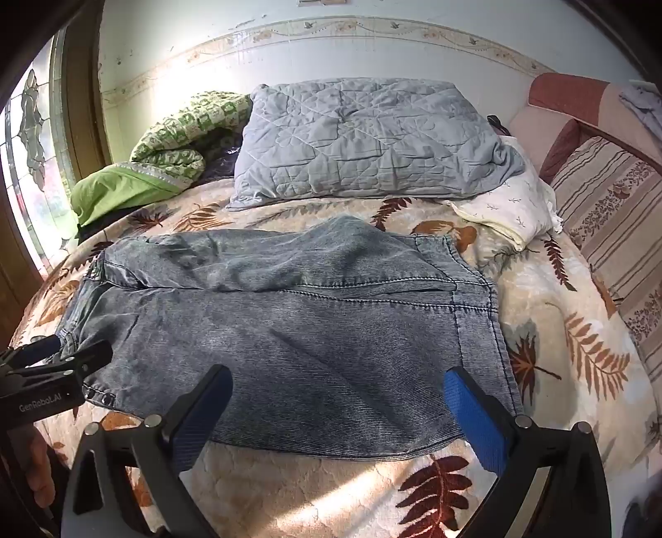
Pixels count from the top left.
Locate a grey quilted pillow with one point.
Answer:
(364, 141)
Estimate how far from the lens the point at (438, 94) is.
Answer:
Approximately 44.4 cm
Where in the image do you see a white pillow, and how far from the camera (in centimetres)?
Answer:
(509, 211), 37.9 cm
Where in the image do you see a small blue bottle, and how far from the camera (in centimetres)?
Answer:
I'd need a view that shows the small blue bottle, and this one doesn't.
